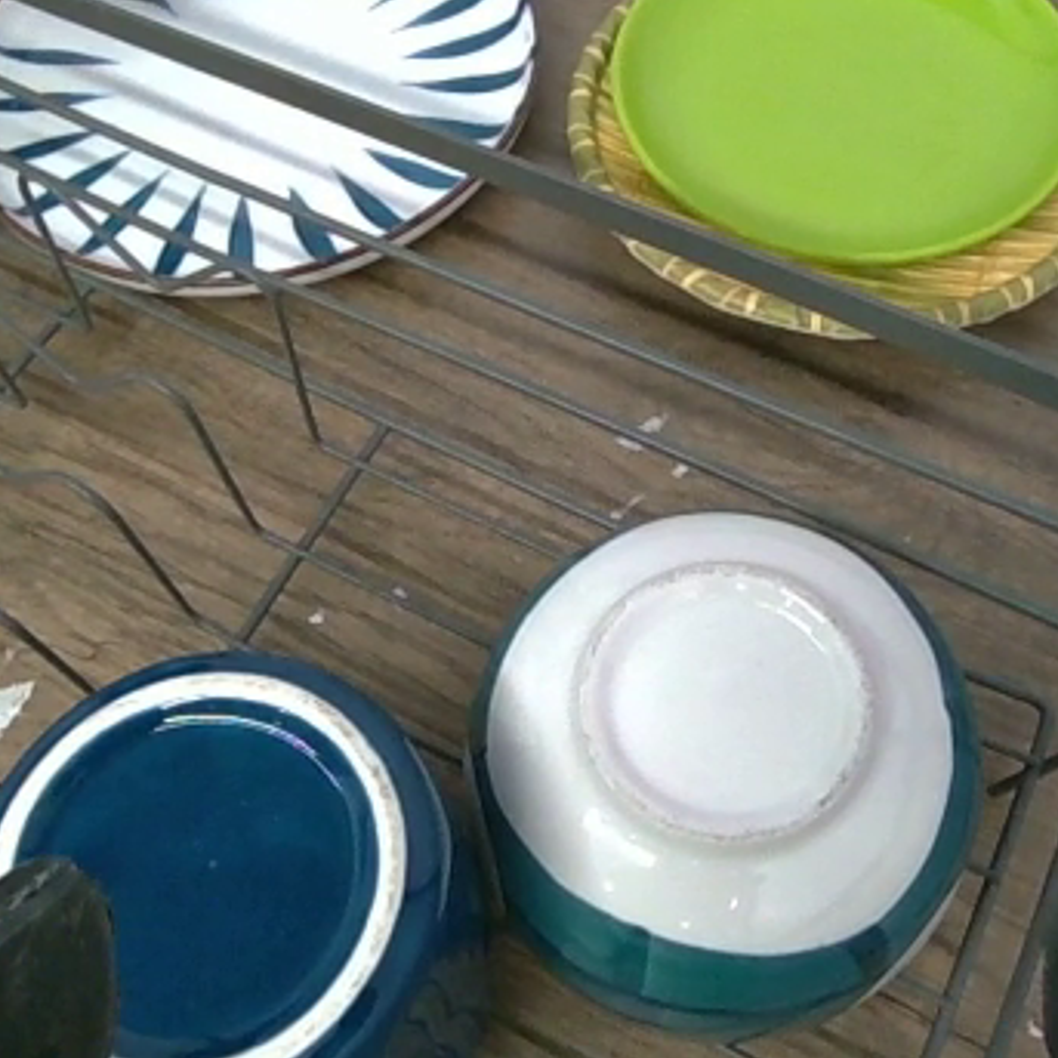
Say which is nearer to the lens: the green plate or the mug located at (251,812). mug
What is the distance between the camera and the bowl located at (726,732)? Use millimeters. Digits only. 227
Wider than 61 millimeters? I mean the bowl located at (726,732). yes
